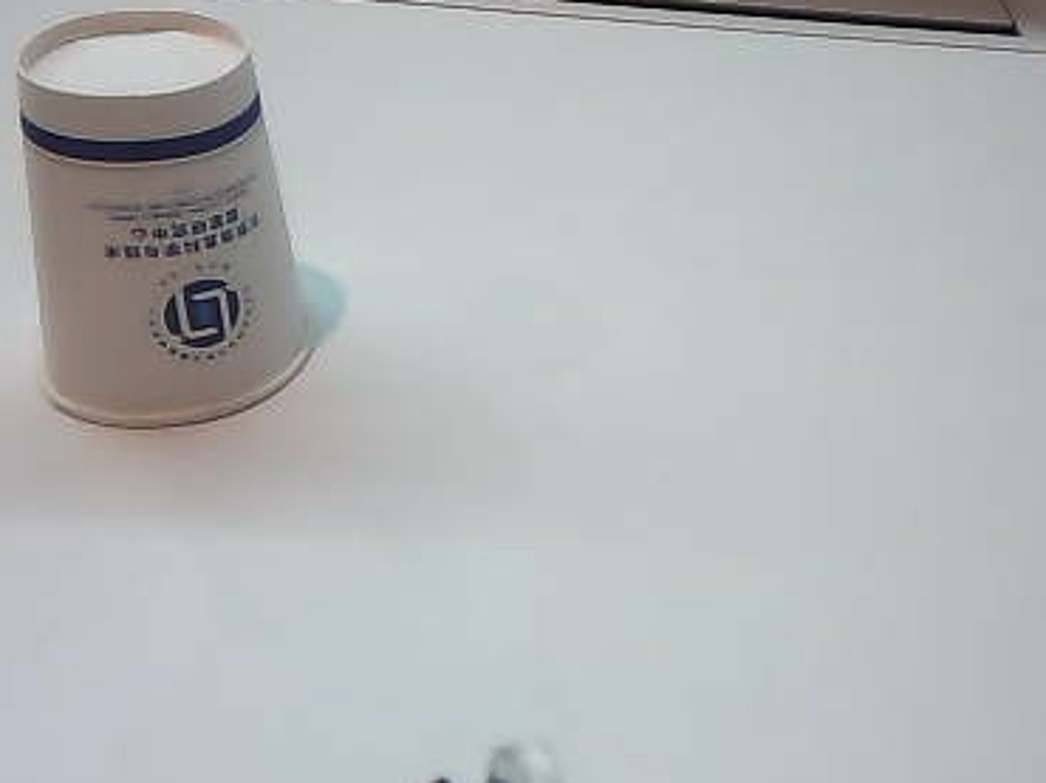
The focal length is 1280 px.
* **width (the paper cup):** 2.3 inches
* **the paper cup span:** 4.1 inches
